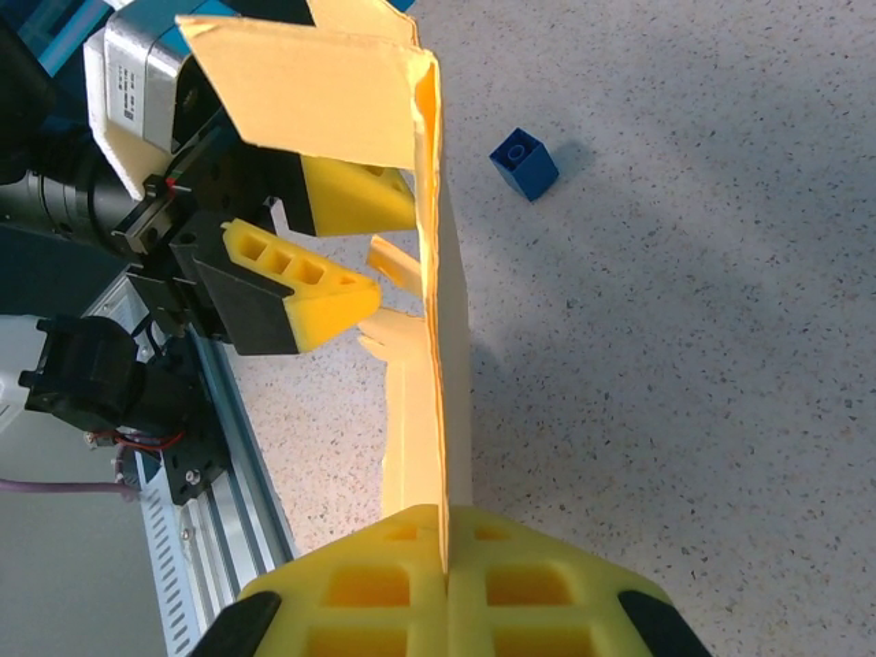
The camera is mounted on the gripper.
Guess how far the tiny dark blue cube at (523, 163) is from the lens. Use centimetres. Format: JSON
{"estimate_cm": 39.4}

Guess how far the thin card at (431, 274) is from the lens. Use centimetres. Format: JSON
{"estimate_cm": 7.5}

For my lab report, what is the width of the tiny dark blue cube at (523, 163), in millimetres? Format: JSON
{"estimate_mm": 51}

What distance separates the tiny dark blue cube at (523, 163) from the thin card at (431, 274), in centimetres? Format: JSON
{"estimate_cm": 34.6}

